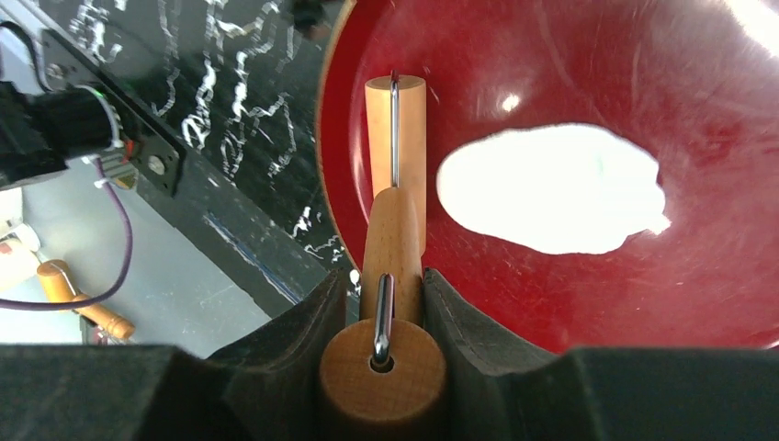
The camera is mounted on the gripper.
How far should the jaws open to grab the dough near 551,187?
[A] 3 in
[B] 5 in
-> [A] 3 in
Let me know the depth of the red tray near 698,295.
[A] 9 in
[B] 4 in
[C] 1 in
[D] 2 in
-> [A] 9 in
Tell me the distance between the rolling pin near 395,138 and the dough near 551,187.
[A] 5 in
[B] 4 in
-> [B] 4 in
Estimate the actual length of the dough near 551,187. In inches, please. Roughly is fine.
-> 5 in.
